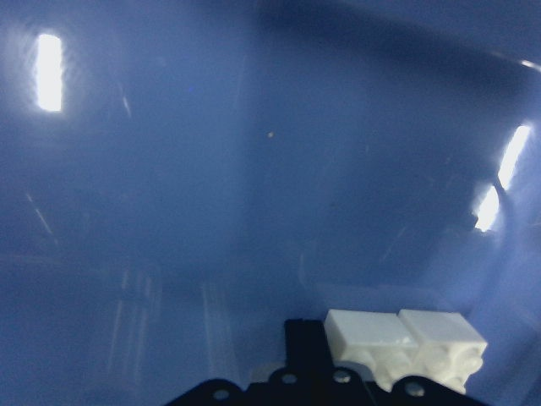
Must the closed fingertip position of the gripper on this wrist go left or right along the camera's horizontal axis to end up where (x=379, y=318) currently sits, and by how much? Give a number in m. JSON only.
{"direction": "right", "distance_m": 0.032}

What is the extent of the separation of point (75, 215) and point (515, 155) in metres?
0.16

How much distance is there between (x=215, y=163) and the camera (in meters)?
0.12

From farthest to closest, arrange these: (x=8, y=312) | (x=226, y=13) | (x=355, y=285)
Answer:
(x=355, y=285)
(x=8, y=312)
(x=226, y=13)

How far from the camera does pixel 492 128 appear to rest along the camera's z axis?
142 millimetres

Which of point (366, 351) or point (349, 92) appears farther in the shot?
point (366, 351)

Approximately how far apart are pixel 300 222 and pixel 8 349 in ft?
0.36

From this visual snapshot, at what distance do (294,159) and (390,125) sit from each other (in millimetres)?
35

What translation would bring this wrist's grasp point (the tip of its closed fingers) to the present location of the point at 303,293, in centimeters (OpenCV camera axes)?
(-0.1, -2.2, -0.7)

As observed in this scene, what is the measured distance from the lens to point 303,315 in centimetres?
15.8

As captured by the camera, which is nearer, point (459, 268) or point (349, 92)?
point (349, 92)

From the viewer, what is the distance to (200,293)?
0.14 m

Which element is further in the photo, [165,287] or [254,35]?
[165,287]

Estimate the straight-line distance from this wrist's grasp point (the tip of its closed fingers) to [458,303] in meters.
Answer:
0.07

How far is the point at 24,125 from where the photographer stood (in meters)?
0.11

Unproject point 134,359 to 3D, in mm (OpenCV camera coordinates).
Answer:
(-52, 59, 148)

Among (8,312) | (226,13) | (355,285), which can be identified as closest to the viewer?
(226,13)

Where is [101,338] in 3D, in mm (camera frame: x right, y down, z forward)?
(-62, 48, 141)

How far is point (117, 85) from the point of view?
0.11 m

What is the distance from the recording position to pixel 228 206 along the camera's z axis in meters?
0.13

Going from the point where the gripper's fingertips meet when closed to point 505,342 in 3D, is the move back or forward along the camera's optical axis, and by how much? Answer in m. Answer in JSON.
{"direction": "forward", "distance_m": 0.035}

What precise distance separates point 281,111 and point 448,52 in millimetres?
58

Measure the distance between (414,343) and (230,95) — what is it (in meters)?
0.12

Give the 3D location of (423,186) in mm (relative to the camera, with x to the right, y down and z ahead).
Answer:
(56, -7, 146)

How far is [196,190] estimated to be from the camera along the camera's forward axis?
126 mm

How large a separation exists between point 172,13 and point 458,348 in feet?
0.52

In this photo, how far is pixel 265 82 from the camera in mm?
117
